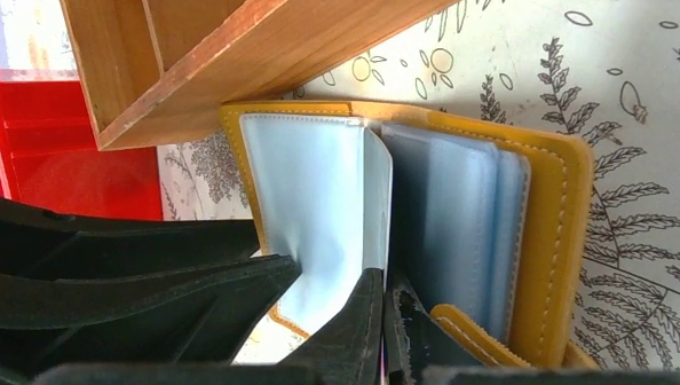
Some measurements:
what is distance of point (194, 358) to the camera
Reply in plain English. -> Point (194, 358) sits 0.185 m from the camera.
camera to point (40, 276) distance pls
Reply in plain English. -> The scene depth at point (40, 276) is 0.183 m.
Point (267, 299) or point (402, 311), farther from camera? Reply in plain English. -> Looking at point (267, 299) and point (402, 311), the one further back is point (267, 299).
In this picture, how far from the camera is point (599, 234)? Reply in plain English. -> The camera's distance to point (599, 234) comes out to 0.113 m.
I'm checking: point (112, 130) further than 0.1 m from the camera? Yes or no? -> yes
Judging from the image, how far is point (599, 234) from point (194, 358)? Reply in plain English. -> The actual distance between point (599, 234) and point (194, 358) is close to 0.146 m.
